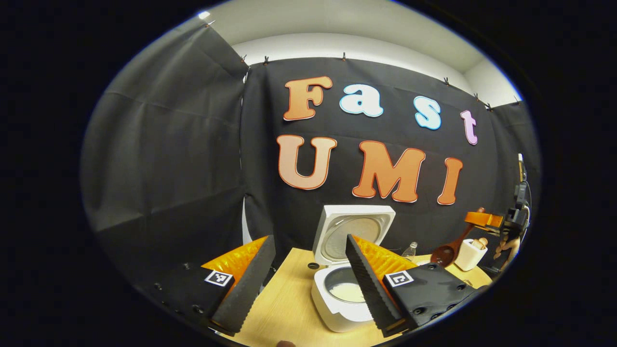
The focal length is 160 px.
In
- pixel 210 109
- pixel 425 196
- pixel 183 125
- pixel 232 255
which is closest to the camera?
pixel 232 255

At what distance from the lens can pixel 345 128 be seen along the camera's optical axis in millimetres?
717

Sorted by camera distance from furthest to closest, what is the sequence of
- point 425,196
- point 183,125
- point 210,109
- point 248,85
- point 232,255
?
point 248,85, point 425,196, point 210,109, point 183,125, point 232,255

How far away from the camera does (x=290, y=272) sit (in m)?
0.561

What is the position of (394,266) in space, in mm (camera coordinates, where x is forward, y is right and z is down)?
(76, 60, 72)

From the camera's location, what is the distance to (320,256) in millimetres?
402

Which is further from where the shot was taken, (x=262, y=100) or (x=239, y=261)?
(x=262, y=100)

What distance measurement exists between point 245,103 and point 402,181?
104.0cm

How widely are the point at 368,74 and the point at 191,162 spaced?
3.342 feet

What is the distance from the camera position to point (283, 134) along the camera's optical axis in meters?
0.820

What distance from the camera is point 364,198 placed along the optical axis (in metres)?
0.714

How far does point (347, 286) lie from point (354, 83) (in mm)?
1074

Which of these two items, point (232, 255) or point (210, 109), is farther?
point (210, 109)

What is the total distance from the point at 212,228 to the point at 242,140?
590 mm

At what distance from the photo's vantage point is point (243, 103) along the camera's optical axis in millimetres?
826

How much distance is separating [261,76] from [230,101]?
1.104 ft

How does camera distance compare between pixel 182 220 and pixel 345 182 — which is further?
pixel 345 182

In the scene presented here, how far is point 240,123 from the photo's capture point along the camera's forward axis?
2.736ft

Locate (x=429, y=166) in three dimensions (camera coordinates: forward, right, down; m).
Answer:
(0.603, 0.621, -0.051)

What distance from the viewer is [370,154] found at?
0.683 m

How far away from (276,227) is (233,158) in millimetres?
550

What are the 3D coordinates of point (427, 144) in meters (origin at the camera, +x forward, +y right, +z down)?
(0.598, 0.616, -0.181)

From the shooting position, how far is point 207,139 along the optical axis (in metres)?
0.561
